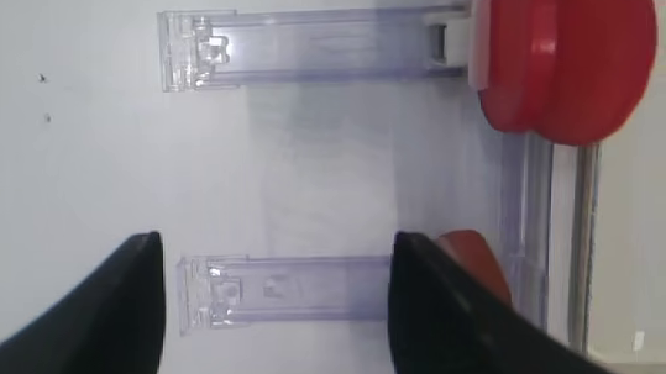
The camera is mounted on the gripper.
Question: If we only count the gripper's forward direction, how far is the red tomato slices near x=561, y=35 from the fingertips in inches? Leave out the unit.
Answer: 4.4

Question: The orange cheese near x=476, y=261 sits on which side of the fingers, left or right?
Answer: right

Question: how much further does the gripper need to advance to be level with the orange cheese near x=476, y=261
(Unit: inches) Leave out the unit.
Answer: 4.0

Question: The red tomato slices near x=561, y=35, left of the hand or right of it?
Answer: right

Question: How far above or below the gripper's pointing line does the red tomato slices near x=561, y=35 sit in the in-hand camera in inches? Leave out the unit. Positive means down.
Answer: -0.7

